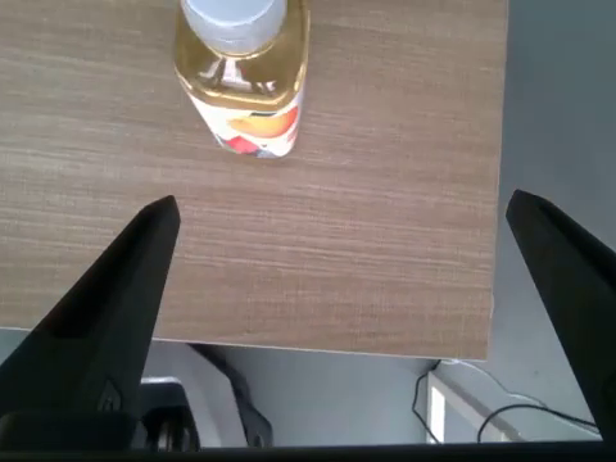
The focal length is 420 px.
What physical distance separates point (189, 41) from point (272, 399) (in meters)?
1.05

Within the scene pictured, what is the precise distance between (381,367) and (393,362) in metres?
0.03

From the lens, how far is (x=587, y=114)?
3.816ft

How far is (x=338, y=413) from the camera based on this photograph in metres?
1.09

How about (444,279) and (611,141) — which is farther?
(611,141)

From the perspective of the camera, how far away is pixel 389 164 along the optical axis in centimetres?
33.1

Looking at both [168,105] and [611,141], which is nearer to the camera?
[168,105]

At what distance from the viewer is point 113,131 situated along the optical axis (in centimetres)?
31.8

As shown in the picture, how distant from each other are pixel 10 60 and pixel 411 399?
1100 mm

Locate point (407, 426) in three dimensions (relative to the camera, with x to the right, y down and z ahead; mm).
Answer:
(263, 516, 1103)

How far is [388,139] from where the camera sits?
332 mm

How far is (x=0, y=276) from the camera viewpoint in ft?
1.01

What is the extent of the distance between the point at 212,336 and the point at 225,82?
205 mm

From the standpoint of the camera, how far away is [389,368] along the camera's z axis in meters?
1.11

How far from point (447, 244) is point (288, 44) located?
21.8 centimetres

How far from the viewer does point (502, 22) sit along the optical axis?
34.3cm

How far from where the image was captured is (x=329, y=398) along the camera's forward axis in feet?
3.59

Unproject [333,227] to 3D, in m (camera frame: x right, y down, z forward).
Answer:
(0.020, -0.003, 0.327)

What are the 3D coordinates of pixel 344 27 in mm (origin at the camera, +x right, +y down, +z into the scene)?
(30, -163, 333)

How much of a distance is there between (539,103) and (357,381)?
0.91m
